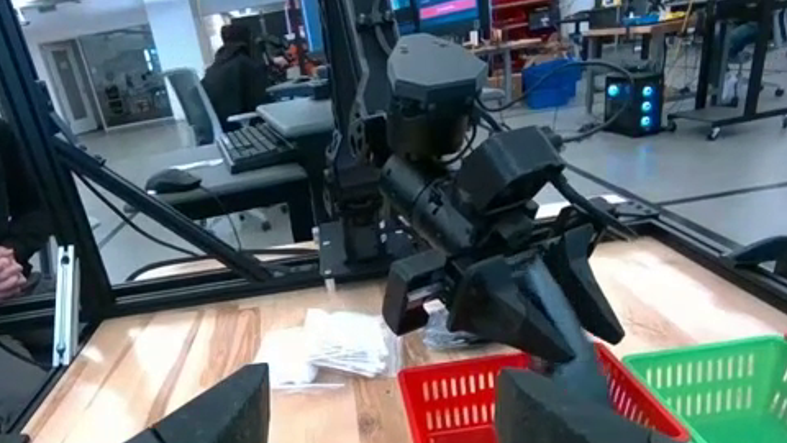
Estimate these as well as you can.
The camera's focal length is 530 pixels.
Need the left-right offset of the red basket at (450, 389) wrt the fingertips. 0.079 m to the right
Need the left-right offset of the green basket at (763, 402) wrt the fingertips. 0.294 m to the right
In the camera on the hand, the green basket at (763, 402) is how much up or down from the gripper center line? 0.148 m down
How far does the hand need to go straight ahead to be even with the red basket at (450, 389)? about 0.261 m
